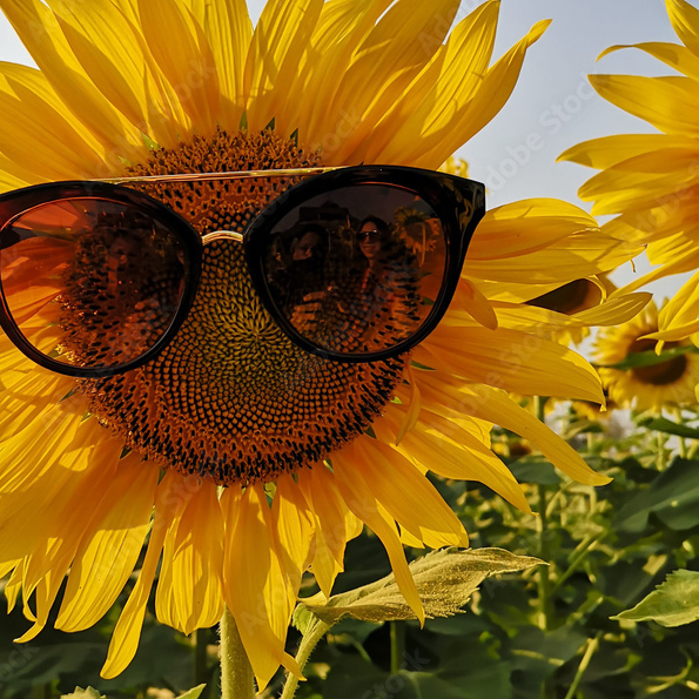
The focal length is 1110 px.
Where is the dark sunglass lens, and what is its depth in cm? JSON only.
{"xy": [92, 280], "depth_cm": 29.7}
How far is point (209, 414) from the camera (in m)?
0.31
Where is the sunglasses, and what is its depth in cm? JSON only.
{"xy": [165, 232], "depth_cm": 28.5}
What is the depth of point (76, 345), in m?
0.30
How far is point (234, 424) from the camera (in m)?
0.31
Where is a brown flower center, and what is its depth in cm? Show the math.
Pixel: (235, 343)
Opposite edges: (217, 132), (249, 481)
Size in the image = √((249 - 217)² + (481 - 132)²) = 350 px
True size ≈ 9.9 cm
Depth = focal length · true size / size in the image = 1110 · 9.9 / 350 = 31.4 cm
